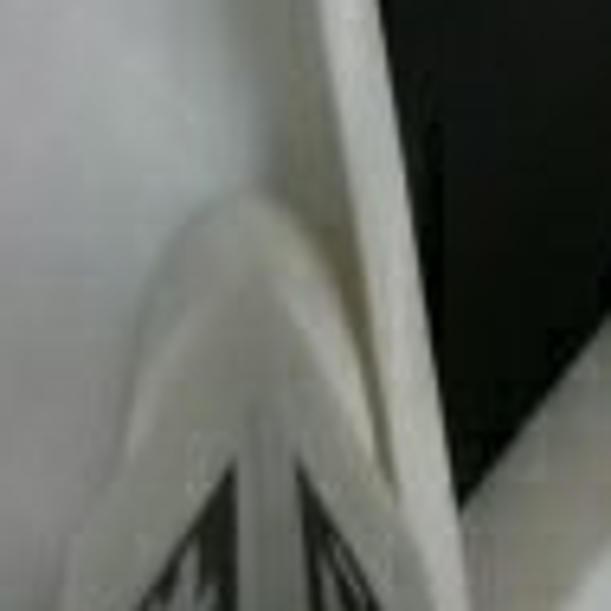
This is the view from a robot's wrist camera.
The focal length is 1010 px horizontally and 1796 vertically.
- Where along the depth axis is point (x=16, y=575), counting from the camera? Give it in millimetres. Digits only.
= 159
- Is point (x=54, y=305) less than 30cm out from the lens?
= Yep
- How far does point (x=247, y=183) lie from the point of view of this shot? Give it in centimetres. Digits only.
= 15.1
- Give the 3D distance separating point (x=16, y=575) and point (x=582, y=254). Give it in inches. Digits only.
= 3.6
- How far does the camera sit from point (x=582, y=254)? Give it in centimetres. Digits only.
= 16.0
